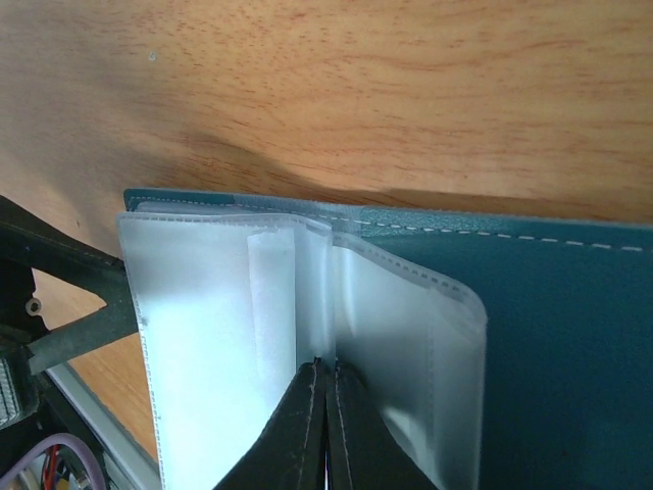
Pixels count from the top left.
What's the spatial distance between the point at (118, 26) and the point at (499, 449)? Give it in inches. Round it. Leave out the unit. 6
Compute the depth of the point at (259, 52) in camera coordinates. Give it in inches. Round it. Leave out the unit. 3
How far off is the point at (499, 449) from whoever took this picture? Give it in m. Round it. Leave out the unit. 0.07
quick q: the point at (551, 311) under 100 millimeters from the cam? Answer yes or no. yes
